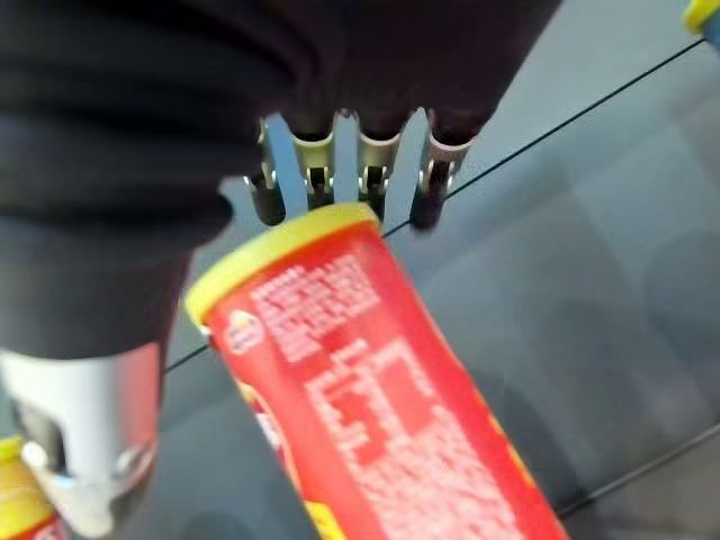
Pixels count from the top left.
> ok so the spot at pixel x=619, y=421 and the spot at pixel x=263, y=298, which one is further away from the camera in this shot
The spot at pixel x=619, y=421
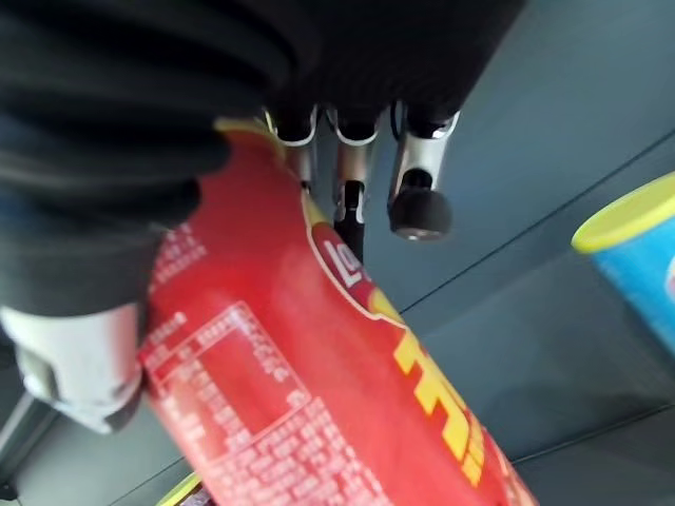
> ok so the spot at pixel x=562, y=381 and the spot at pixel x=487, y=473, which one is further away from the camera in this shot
The spot at pixel x=562, y=381
